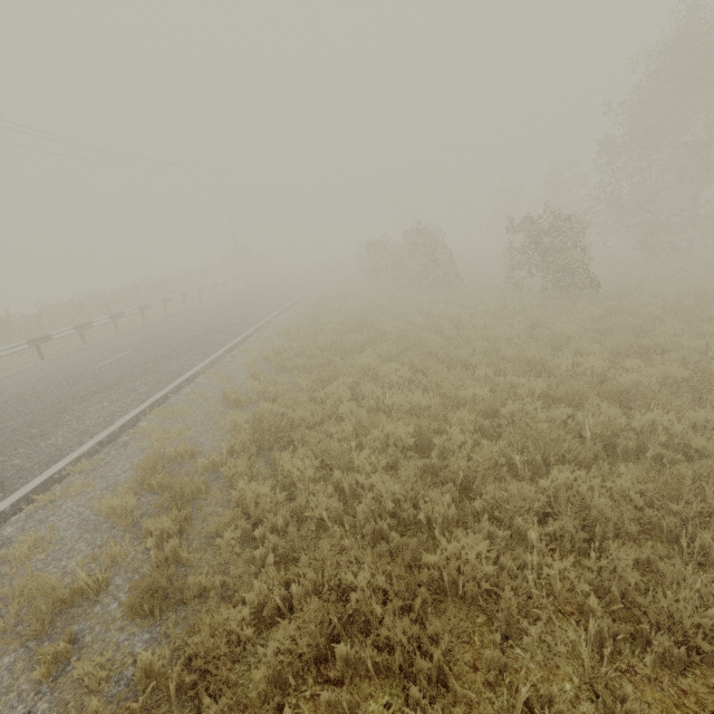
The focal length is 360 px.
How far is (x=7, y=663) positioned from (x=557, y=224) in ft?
57.0

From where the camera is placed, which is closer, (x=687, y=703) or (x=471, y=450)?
(x=687, y=703)

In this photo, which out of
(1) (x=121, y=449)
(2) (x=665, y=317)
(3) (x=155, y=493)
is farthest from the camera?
(2) (x=665, y=317)

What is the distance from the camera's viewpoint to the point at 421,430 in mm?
6027

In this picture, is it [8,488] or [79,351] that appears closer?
[8,488]

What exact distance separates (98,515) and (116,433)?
2.59 m

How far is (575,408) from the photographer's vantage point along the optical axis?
22.4ft

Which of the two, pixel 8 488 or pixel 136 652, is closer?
pixel 136 652

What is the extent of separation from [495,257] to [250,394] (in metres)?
27.4

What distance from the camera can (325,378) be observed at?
8.48 m

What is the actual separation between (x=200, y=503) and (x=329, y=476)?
192 cm

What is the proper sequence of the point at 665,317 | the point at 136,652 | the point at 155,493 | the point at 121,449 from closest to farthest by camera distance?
1. the point at 136,652
2. the point at 155,493
3. the point at 121,449
4. the point at 665,317

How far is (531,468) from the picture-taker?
5324 mm

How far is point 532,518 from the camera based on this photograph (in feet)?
13.6

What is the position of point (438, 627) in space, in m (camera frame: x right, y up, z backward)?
(0.68, -2.25, -2.97)

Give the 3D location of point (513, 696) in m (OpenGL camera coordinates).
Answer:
(1.16, -2.52, -2.65)

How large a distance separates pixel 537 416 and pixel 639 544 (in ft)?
7.06

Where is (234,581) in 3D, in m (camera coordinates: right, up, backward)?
(-1.39, -2.56, -4.06)

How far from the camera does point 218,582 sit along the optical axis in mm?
3848

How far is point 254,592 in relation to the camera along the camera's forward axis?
142 inches

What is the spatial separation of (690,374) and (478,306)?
767cm

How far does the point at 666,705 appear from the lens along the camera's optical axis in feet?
8.95

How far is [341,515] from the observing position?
4.75 meters
